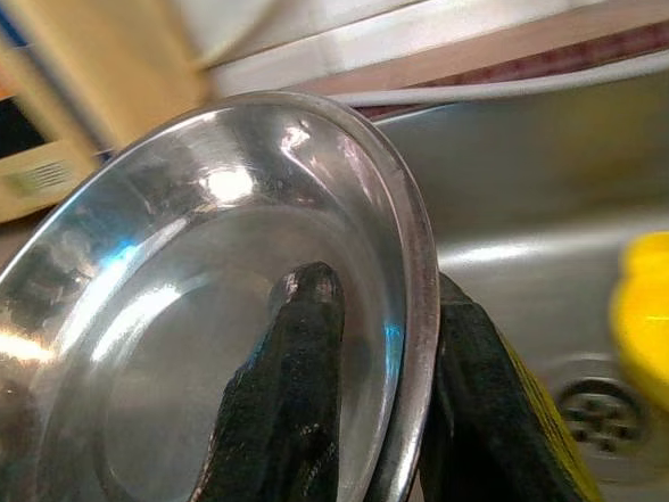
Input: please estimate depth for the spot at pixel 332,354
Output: Depth: 0.067 m.
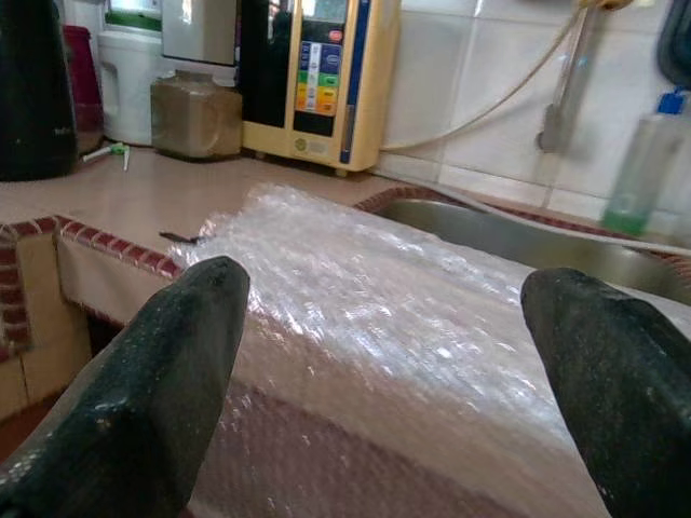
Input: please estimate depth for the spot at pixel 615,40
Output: Depth: 0.641 m.
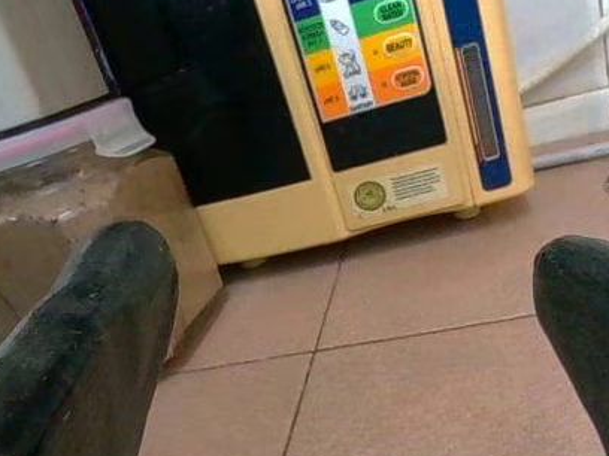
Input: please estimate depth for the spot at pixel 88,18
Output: Depth: 0.364 m.
